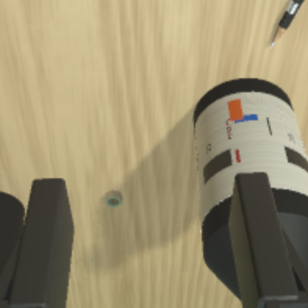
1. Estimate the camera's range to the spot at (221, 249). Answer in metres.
about 0.267 m
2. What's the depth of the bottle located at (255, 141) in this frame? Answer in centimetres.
about 29.1 cm
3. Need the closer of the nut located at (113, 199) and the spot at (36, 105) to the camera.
the spot at (36, 105)
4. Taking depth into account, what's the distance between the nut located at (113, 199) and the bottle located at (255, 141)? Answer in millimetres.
about 168 mm
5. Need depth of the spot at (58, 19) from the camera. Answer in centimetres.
about 30.2 cm
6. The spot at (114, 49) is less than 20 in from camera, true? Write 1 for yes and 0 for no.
1
